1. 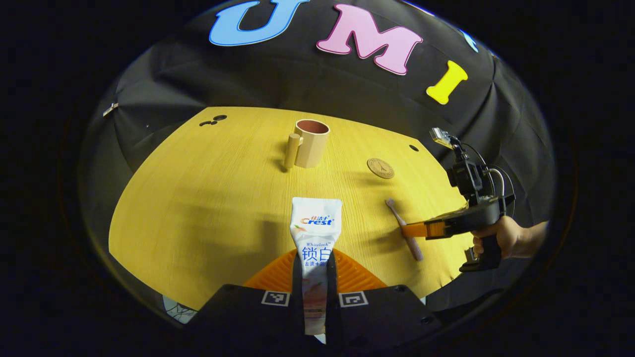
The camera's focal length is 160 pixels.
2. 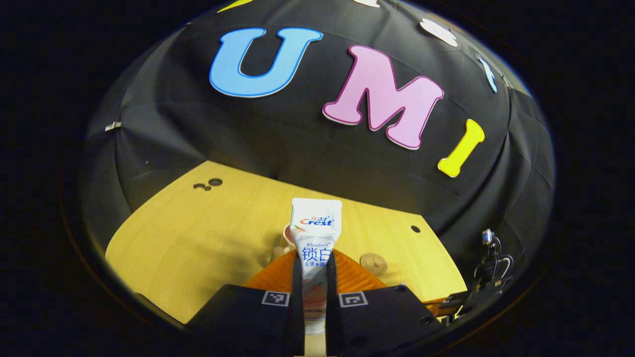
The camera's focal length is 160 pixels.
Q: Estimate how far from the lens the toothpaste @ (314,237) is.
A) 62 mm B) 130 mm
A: B
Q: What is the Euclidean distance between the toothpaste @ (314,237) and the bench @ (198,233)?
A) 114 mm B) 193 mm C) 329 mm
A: C
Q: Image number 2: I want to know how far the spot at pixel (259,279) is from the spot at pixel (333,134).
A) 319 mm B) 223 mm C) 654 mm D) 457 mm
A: D
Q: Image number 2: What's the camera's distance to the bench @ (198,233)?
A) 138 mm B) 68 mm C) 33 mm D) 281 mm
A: D
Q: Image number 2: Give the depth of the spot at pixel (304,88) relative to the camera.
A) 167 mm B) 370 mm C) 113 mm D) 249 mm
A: B
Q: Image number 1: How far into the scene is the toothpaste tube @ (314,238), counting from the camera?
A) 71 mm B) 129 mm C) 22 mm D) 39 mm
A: B
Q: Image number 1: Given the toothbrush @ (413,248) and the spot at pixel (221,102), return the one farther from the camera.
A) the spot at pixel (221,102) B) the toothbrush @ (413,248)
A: A
